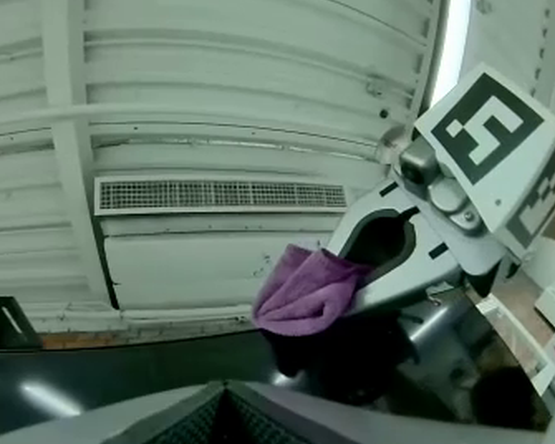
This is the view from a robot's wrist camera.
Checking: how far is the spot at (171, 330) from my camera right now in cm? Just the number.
123.5

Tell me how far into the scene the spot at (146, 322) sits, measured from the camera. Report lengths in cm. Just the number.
116.4

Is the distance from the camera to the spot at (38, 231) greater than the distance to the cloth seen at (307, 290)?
Yep.

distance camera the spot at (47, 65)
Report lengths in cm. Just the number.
60.9

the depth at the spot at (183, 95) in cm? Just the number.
107.6

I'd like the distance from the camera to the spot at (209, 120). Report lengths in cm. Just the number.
117.9

